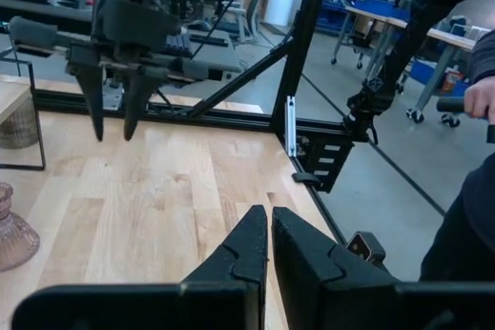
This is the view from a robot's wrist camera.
The Euclidean distance from the gripper fingertips to the pale pink candle stick holder at (0,229) is 37.2 cm.
